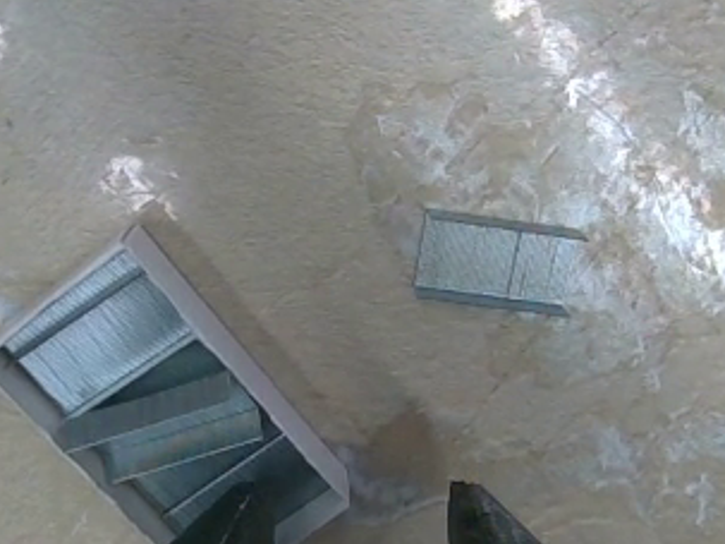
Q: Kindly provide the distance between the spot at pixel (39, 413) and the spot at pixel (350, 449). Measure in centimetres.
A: About 5.0 centimetres
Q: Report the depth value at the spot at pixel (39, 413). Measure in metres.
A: About 0.144 metres
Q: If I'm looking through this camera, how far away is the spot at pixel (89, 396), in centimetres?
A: About 14.6 centimetres
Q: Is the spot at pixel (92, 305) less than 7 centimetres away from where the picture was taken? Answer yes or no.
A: No
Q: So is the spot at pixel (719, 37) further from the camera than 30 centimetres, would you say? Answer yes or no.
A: No
